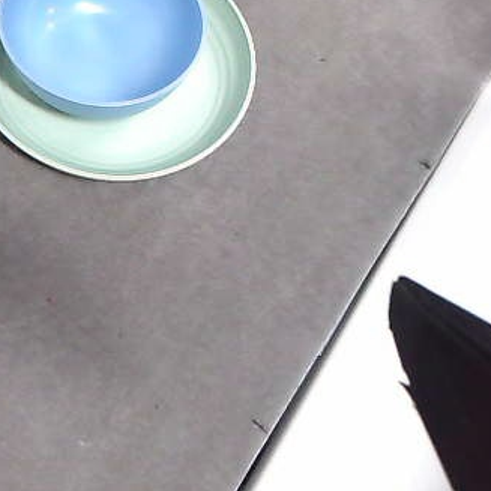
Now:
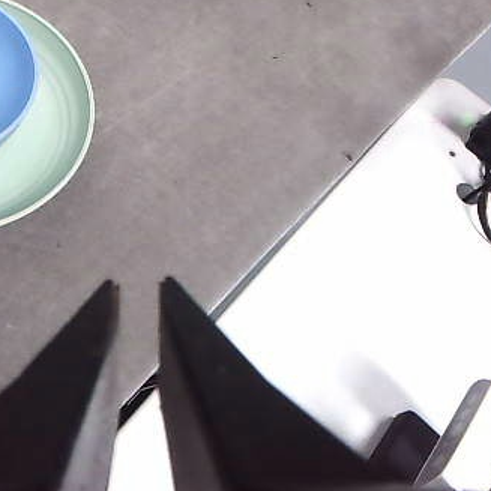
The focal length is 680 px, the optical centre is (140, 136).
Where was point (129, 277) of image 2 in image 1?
[205, 357]
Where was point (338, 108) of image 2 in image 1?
[404, 108]
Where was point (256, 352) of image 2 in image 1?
[359, 422]
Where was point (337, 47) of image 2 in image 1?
[391, 33]
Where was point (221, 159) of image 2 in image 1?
[283, 196]
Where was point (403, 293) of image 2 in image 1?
out of view
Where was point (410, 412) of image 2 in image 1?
out of view
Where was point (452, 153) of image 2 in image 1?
out of view
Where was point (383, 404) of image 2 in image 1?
out of view
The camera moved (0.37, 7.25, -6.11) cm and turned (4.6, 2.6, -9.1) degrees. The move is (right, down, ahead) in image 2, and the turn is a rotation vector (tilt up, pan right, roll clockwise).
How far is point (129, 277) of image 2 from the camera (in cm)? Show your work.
Same point in image 1: (205, 357)
Lens distortion: small
With the camera's turn undone = (205, 357) rotated by (-4.6, -2.6, 9.1) degrees = (134, 424)
Shift in y = 424 − 277 = 147 px
Pixels from centre = 424 − 136 = 288 px
Depth = (focal length × move down − pixels from centre × move ahead) ÷ shift = (680 × 7.25 − 288 × (-6.11)) ÷ 147 = (4930 − (-1759.68)) ÷ 147 = 6689.68 ÷ 147 = 45.5 cm
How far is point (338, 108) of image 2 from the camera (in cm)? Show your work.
Same point in image 1: (404, 108)
Lens distortion: small
With the camera's turn undone = (404, 108) rotated by (-4.6, -2.6, 9.1) degrees = (367, 202)
Shift in y = 202 − 108 = 94 px
Pixels from centre = 202 − 136 = 66 px
Depth = (focal length × move down − pixels from centre × move ahead) ÷ shift = (680 × 7.25 − 66 × (-6.11)) ÷ 94 = (4930 − (-403.26)) ÷ 94 = 5333.26 ÷ 94 = 56.7 cm
